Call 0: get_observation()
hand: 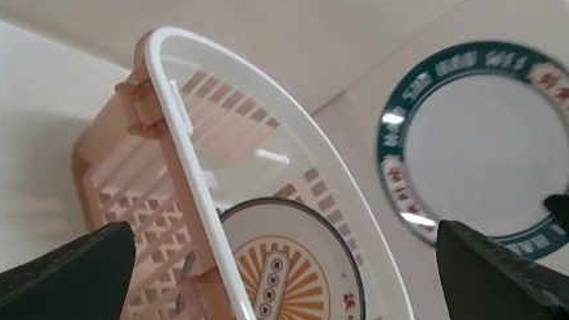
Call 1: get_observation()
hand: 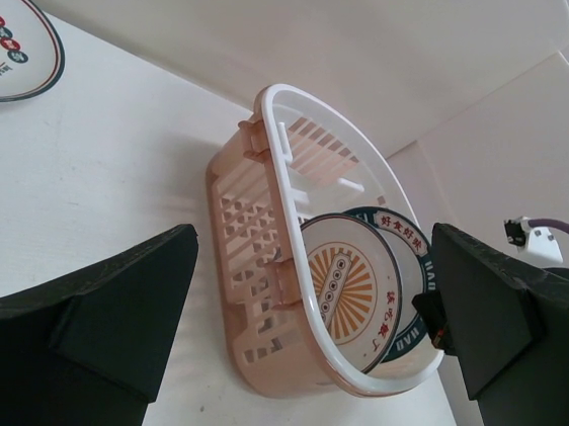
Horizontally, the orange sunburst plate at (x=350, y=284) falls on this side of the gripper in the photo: right
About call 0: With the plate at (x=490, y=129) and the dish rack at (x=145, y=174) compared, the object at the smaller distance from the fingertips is the dish rack.
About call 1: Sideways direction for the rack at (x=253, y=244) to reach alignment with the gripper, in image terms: right.
